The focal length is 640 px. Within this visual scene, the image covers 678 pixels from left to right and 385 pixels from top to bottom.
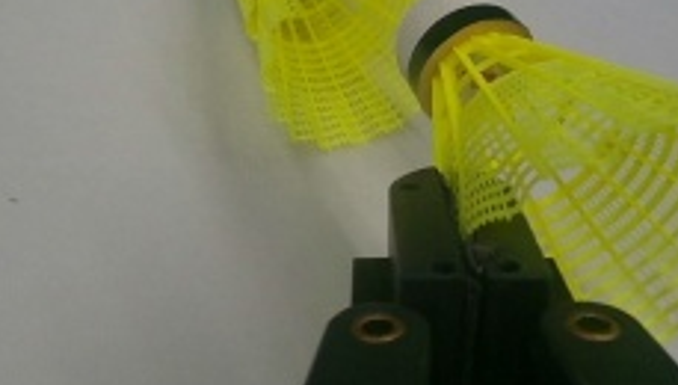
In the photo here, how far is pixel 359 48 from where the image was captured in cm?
19.8

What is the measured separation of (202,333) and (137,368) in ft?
0.050

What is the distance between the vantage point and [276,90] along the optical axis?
183 millimetres

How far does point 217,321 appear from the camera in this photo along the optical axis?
0.495 feet

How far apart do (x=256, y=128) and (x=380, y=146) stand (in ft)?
0.119

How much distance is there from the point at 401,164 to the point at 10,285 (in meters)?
0.104

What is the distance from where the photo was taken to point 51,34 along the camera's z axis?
0.618ft

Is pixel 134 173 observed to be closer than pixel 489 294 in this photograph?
No

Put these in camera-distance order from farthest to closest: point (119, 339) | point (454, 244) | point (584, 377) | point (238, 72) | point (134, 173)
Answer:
point (238, 72), point (134, 173), point (119, 339), point (454, 244), point (584, 377)

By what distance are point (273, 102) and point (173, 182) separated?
37mm

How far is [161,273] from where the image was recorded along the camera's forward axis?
0.155 meters

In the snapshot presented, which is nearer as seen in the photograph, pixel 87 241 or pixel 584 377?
pixel 584 377

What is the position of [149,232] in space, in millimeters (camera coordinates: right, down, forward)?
(-46, 10, 160)

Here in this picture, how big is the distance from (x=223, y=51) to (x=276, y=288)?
0.080 meters

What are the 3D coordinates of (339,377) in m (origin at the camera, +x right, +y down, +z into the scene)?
(0.000, 0.018, 0.064)

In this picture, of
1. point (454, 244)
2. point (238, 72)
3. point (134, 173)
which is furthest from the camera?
point (238, 72)

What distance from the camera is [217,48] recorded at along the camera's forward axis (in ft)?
0.651

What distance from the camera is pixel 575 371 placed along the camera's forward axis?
0.209 ft

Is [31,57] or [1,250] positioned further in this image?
[31,57]

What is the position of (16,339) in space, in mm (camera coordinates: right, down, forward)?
(-67, 31, 140)

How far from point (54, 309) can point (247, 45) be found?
9.7cm

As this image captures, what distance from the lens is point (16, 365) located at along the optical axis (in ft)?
0.451

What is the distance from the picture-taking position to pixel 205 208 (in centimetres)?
16.7
